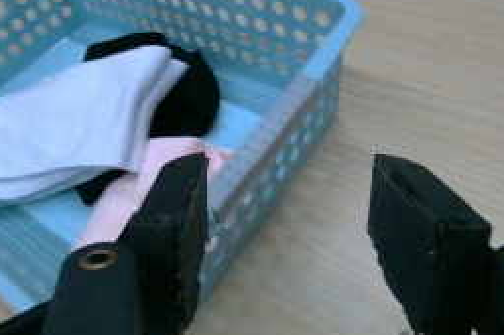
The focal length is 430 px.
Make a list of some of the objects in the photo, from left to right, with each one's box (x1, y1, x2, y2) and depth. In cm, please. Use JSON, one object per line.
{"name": "pink sock", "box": [73, 136, 232, 250], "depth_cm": 24.8}
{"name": "black sock", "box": [75, 32, 220, 205], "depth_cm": 28.6}

